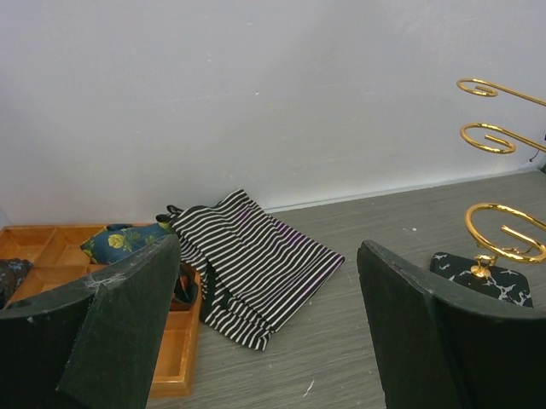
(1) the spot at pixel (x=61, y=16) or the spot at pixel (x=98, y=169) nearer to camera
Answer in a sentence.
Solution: The spot at pixel (x=61, y=16) is in front.
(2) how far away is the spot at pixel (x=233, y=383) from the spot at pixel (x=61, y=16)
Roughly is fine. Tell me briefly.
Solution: Straight line: 504 mm.
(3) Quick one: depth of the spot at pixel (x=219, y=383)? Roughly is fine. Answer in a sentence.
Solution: It's roughly 421 mm from the lens.
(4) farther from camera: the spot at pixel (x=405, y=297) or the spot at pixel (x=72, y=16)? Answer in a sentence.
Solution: The spot at pixel (x=72, y=16) is further.
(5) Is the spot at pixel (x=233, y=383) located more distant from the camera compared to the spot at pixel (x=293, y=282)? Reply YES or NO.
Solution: NO
